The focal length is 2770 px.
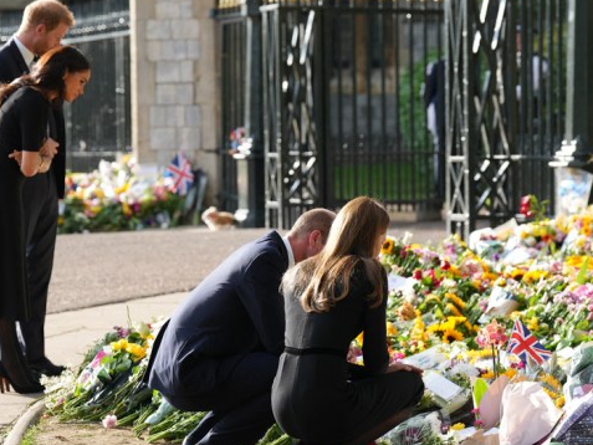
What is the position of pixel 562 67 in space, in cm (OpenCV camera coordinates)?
(179, -104, 1863)

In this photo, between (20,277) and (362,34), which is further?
(362,34)

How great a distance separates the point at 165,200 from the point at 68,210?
3.72ft

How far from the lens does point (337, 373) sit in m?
9.21

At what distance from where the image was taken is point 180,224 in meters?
28.4

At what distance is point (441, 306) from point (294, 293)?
13.2 feet

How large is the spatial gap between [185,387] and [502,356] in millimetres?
1710

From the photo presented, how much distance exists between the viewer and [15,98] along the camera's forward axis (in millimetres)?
12386

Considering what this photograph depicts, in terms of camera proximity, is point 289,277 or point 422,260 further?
point 422,260

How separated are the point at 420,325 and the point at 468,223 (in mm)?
7610

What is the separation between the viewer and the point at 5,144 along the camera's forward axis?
12.4 meters

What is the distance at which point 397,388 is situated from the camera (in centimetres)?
943

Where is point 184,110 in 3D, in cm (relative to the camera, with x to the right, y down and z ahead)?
(-115, -116, 2856)

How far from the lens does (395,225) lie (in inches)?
1036

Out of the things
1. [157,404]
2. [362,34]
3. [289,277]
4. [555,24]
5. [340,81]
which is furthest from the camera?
[362,34]

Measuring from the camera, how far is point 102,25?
31.2 metres

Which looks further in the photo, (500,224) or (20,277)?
(500,224)

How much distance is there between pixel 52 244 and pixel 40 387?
80 cm

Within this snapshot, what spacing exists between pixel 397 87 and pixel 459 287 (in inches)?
510

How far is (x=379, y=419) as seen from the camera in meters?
9.41

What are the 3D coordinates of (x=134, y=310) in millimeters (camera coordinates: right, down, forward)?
(-989, 537, 16991)

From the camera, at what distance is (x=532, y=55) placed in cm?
1938

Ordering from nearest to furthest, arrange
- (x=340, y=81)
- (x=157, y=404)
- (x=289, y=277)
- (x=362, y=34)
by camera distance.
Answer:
(x=289, y=277) → (x=157, y=404) → (x=340, y=81) → (x=362, y=34)
